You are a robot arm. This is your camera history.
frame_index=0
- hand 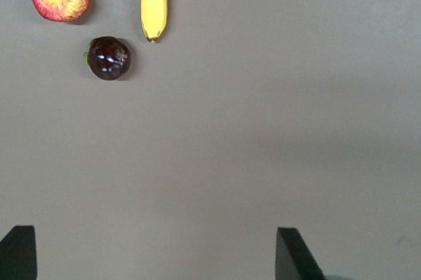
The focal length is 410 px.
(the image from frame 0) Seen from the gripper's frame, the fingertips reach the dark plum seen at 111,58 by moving 86 mm left, 76 mm up and 400 mm forward.
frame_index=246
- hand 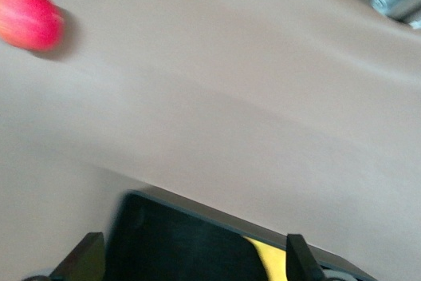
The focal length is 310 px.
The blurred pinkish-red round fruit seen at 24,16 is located 348 mm from the end effector's fingertips.
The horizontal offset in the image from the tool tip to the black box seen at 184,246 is 32 mm left.
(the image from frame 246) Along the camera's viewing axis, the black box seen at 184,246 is 417 mm out.
